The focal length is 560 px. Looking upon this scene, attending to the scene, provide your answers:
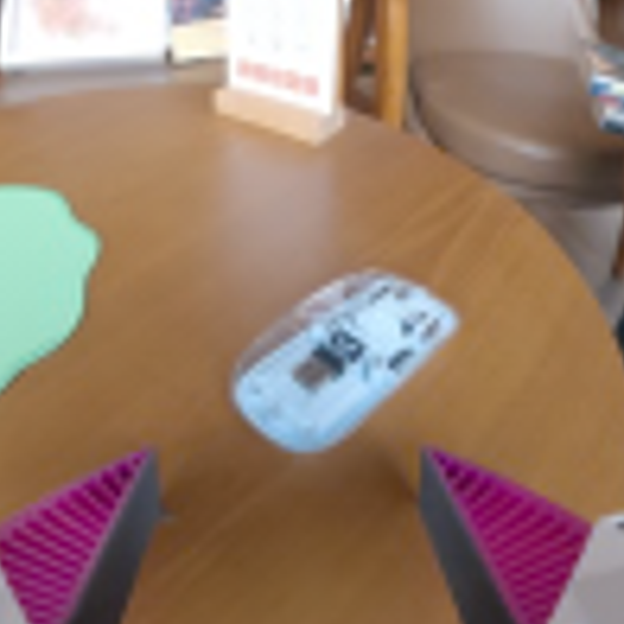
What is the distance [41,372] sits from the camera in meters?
0.24

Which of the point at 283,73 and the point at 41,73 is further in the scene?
the point at 41,73

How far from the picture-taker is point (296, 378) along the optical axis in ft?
0.80

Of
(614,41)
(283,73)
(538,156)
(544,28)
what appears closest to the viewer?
(283,73)

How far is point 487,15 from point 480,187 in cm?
77.4

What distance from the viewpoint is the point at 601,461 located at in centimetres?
21.9

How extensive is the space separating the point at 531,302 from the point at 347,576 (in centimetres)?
18.3

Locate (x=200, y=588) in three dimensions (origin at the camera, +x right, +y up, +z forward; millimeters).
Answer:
(-38, -100, 178)

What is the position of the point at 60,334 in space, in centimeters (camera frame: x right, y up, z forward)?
(-12.5, -1.4, 25.9)

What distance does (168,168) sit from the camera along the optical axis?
379mm

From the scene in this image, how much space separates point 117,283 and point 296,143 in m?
0.19

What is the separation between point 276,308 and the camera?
28.3 centimetres

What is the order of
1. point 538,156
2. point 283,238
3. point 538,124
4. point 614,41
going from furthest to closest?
point 614,41
point 538,124
point 538,156
point 283,238

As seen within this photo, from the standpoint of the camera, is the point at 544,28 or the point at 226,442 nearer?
the point at 226,442

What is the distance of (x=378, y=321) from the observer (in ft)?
0.89

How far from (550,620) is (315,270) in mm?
243

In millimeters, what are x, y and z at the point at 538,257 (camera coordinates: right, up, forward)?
(139, 30, 323)

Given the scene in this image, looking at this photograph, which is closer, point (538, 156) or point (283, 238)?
point (283, 238)

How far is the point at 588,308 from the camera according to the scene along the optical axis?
291mm

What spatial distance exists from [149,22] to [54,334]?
755 mm

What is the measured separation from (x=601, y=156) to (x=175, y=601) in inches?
28.39

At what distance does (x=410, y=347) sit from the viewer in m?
0.26

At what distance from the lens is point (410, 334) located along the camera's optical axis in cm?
26.7
